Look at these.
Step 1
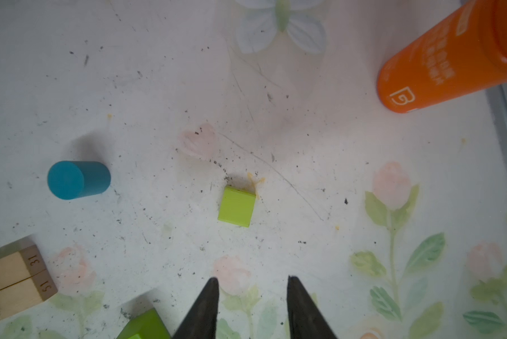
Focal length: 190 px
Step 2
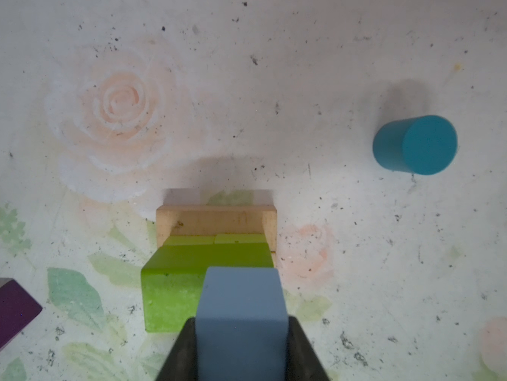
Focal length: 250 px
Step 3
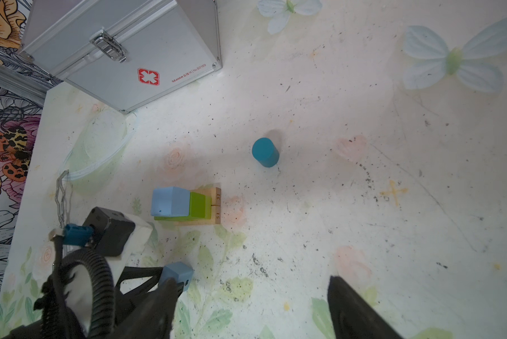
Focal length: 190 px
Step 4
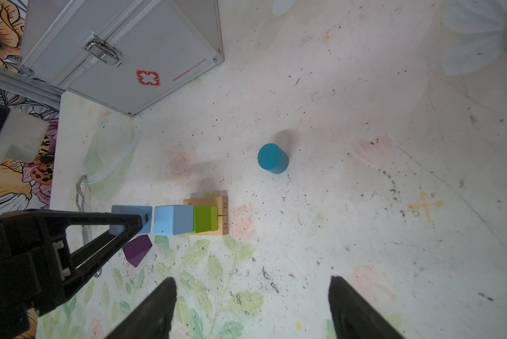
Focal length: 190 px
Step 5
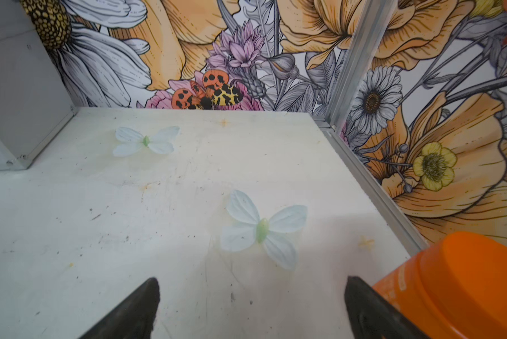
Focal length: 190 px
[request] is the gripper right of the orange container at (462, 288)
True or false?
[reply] False.
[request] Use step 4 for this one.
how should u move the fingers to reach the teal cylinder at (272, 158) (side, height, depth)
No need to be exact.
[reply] Right by 2 cm, up by 1 cm and forward by 14 cm.
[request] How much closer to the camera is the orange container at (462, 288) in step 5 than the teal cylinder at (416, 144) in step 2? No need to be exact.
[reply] 5 cm.
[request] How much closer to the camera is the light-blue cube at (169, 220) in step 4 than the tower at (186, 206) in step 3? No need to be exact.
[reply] 3 cm.
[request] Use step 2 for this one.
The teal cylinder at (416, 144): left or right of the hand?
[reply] Right.
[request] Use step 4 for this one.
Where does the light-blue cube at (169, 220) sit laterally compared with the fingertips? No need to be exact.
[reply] Left by 8 cm.
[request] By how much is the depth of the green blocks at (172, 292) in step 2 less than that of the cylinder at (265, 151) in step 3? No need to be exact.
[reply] 13 cm.
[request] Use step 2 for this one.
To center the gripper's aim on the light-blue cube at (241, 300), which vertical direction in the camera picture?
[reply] Up.
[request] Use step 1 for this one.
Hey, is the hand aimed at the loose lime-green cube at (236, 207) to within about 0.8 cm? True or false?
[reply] False.
